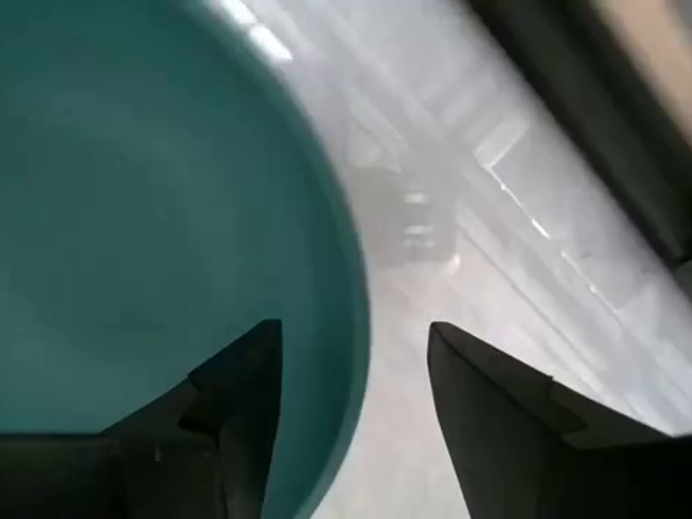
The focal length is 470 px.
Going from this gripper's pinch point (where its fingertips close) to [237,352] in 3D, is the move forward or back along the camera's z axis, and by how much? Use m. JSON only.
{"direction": "back", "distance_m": 0.027}

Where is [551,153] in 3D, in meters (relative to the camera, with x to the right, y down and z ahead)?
(0.061, -0.032, 0.145)

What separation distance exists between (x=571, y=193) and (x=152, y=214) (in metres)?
0.13

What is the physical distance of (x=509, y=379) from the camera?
0.254 ft

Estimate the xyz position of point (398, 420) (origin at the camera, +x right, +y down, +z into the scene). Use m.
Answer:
(0.019, 0.058, 0.171)

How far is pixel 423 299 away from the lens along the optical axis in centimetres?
15.7

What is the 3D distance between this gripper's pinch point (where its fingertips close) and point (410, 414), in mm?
75

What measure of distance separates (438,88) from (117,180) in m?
0.10

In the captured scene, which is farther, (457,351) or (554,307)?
(554,307)

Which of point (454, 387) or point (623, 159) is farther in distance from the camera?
point (623, 159)

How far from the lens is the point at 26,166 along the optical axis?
130 mm

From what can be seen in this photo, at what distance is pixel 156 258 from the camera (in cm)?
13.8

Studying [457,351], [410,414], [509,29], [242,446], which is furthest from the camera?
[410,414]

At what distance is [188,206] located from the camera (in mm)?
137

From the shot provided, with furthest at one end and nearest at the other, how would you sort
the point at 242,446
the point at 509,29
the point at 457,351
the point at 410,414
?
1. the point at 410,414
2. the point at 509,29
3. the point at 457,351
4. the point at 242,446

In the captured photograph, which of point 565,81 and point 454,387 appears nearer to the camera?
point 454,387

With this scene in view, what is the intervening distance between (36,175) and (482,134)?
0.438ft

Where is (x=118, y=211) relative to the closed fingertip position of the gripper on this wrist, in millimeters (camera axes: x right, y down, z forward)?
(-70, -33, 25)

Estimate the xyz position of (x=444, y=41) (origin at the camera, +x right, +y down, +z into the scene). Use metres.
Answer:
(0.028, -0.063, 0.136)

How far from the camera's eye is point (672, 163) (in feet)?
0.45

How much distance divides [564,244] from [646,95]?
0.05 metres

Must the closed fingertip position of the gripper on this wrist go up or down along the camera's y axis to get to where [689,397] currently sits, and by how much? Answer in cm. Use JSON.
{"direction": "down", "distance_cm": 2.8}

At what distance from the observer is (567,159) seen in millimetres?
146

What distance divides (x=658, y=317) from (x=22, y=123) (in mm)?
206

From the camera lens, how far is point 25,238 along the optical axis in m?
0.13

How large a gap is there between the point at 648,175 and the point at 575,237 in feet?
0.08

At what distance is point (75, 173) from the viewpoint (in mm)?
132
